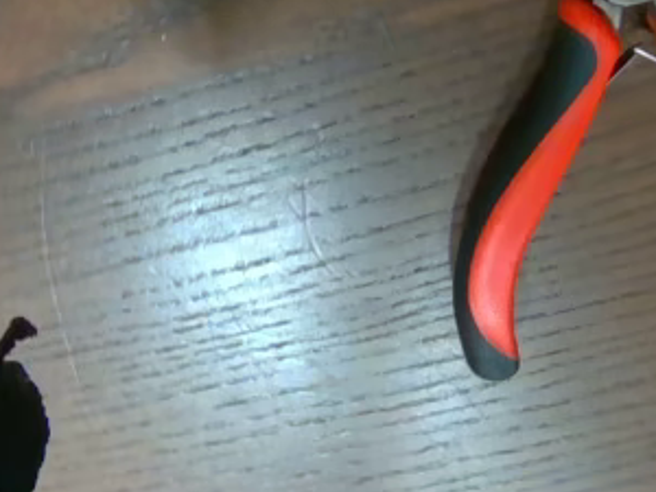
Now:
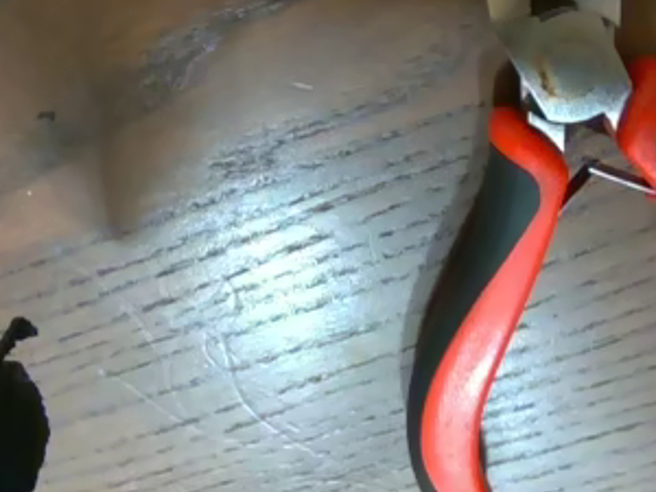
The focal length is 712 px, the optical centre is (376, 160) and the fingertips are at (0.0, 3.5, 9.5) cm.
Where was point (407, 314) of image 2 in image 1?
[463, 175]
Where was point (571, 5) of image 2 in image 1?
out of view
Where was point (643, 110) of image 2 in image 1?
out of view
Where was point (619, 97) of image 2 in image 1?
out of view
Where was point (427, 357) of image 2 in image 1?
[475, 217]
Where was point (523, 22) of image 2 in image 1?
out of view
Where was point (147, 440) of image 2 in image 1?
[222, 277]
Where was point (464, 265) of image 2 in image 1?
[521, 128]
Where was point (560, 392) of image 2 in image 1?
[580, 258]
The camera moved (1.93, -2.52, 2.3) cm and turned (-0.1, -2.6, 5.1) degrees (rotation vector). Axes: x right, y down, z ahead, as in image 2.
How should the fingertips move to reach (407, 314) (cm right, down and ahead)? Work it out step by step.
Match in image 1: (463, 175)
Lens distortion: small
Without the rotation = (463, 175) rotated by (0.1, 2.6, -5.1) degrees = (497, 165)
Parallax in y = 165 − 314 = -149 px
Pixels from centre = 165 − 160 = 5 px
Depth = (focal length × move down − pixels from centre × move ahead) ÷ parallax = (712 × (-2.52) − 5 × 2.3) ÷ (-149) = (-1794.24 − 11.5) ÷ (-149) = -1805.74 ÷ (-149) = 12.1 cm
Right of the camera = (x − centre x) × depth ÷ focal length = (407 − 376) × 12.1 ÷ 712 = 0.5 cm
Down from the camera = (y − centre y) × depth ÷ focal length = (314 − 160) × 12.1 ÷ 712 = 2.6 cm
From the fingertips = (right, down, depth) − fingertips = (0.5, 2.6, 12.1) − (0.0, 3.5, 9.5) = (0.5, -0.9, 2.6) cm
Between the fingers? no
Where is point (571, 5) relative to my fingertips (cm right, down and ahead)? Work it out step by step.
Match in image 1: out of view, so can't triangulate
Depth ≈ 9.2 cm
Right of the camera = (x − centre x) × depth ÷ focal length = (571 − 376) × 9.2 ÷ 712 = 2.5 cm
Down from the camera = (y − centre y) × depth ÷ focal length = (5 − 160) × 9.2 ÷ 712 = -2.0 cm
From the fingertips = (right, down, depth) − fingertips = (2.5, -2.0, 9.2) − (0.0, 3.5, 9.5) = (2.5, -5.5, -0.3) cm
Between the fingers? no
